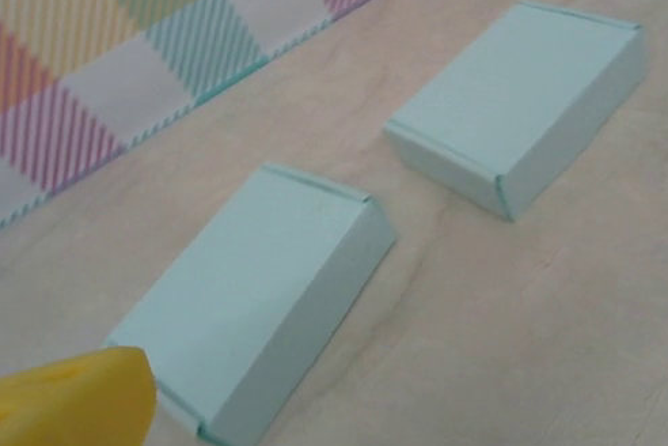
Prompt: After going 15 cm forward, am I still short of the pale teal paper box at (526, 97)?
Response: yes

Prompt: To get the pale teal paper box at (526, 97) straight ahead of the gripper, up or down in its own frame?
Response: down

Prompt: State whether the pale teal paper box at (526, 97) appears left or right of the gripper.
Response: right

